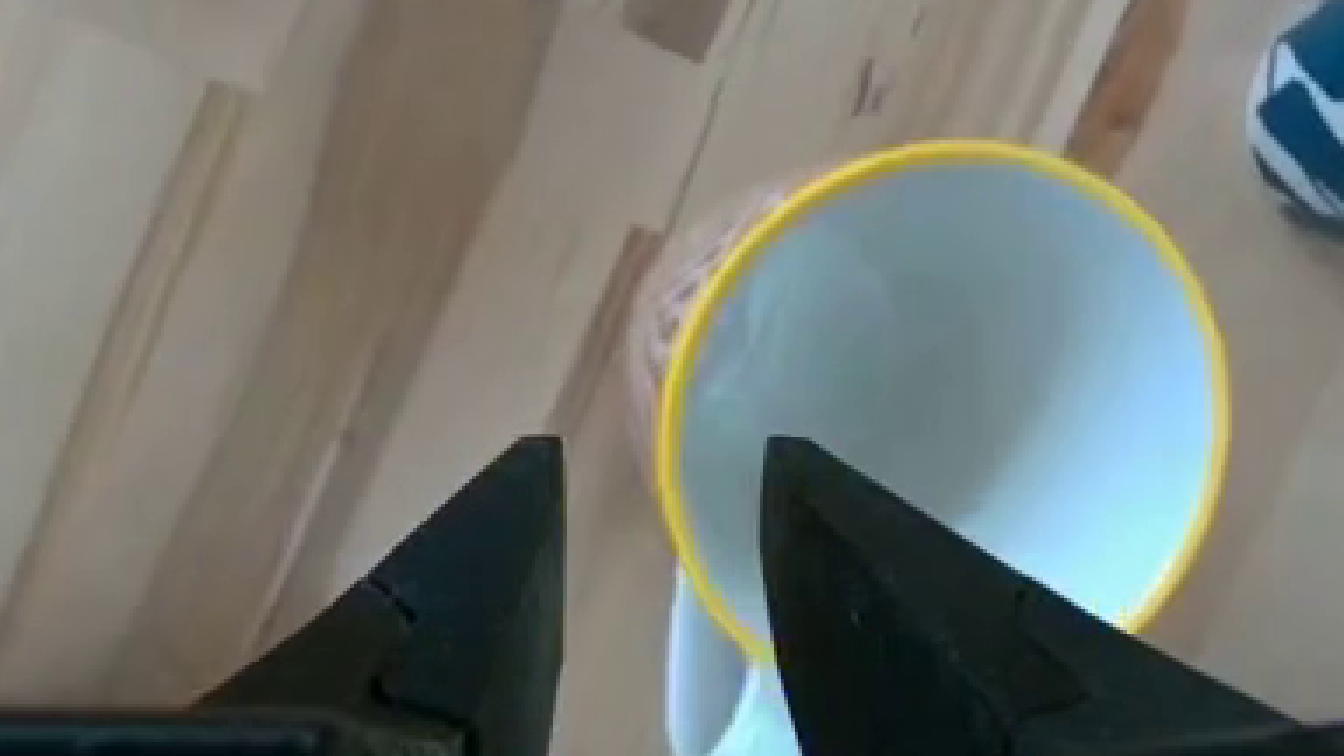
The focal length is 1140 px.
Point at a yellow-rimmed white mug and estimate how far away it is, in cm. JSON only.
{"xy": [946, 411], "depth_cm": 27.2}
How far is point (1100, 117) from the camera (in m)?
0.27
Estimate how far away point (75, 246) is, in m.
0.25
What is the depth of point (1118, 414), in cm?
18.4
